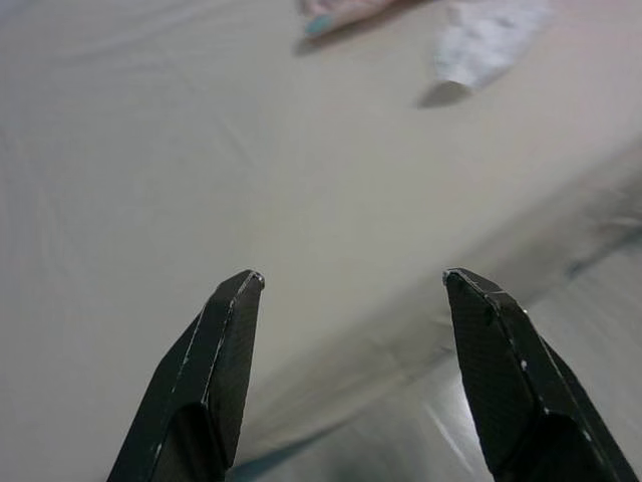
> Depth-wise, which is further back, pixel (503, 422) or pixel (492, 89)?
pixel (492, 89)
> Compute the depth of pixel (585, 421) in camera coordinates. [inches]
2.5 inches
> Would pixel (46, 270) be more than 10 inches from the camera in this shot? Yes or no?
yes
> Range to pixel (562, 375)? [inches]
2.8 inches
